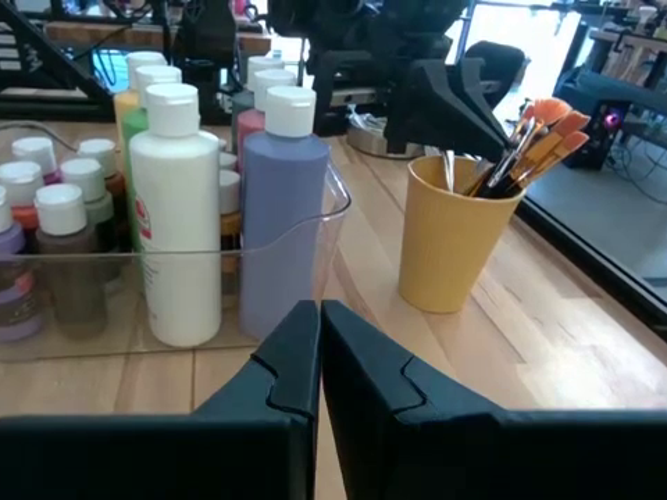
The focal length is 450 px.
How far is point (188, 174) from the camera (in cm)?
23.3
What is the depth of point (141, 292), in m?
0.269
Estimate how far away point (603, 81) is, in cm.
318.9
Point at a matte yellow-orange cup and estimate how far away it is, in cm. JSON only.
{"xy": [456, 222], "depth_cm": 30.2}
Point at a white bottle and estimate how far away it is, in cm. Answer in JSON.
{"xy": [174, 152], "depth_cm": 22.9}
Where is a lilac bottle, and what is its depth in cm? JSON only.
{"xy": [285, 154], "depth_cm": 24.1}
